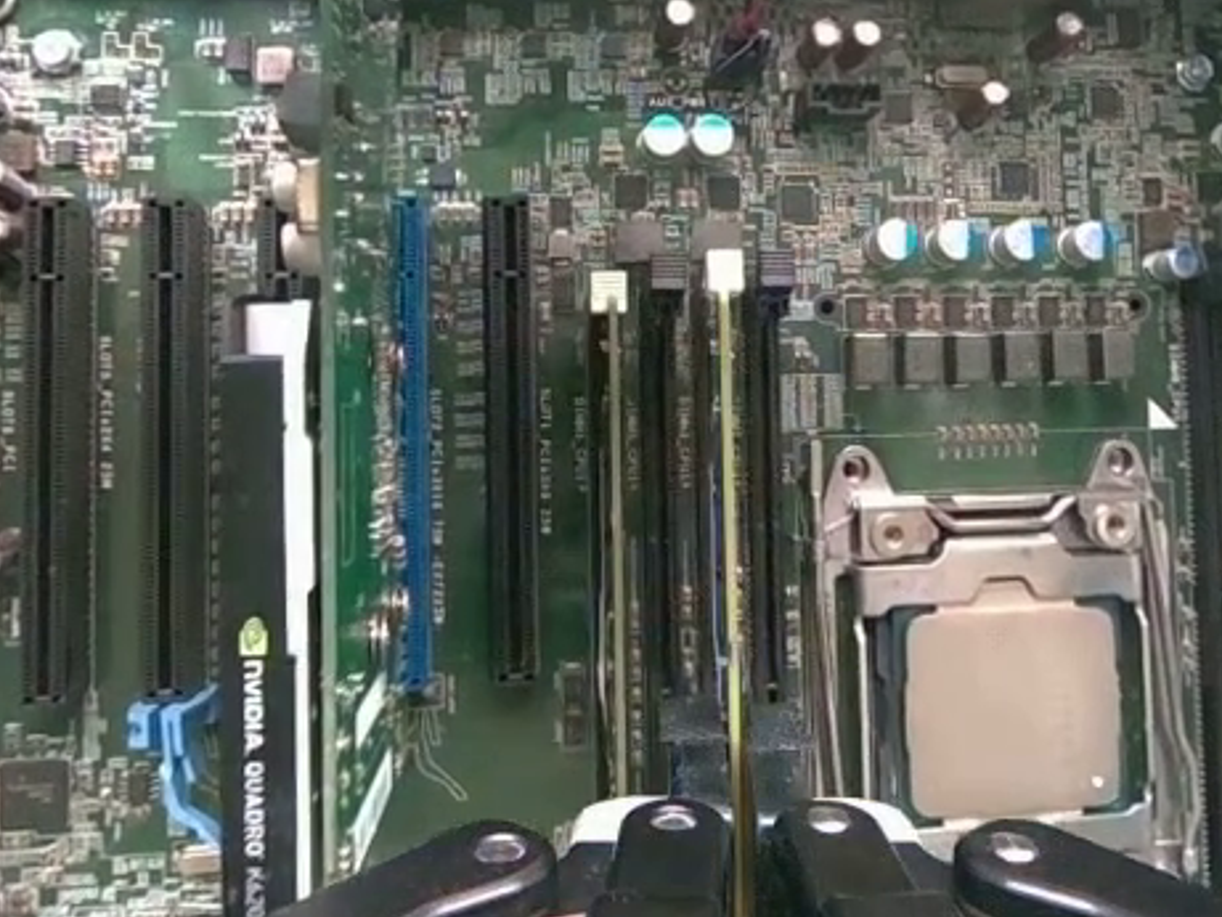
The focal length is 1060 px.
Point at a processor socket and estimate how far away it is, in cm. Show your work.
Location: (1011, 663)
Opposite edges: (905, 705), (1119, 692)
Apparent size = √((1119 - 905)² + (705 - 692)²) = 214 px
True size ≈ 4.4 cm
Depth = focal length × true size / apparent size = 1060 × 4.4 / 214 = 21.8 cm
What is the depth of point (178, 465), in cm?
19.1
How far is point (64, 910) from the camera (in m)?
0.188
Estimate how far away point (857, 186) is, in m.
0.213
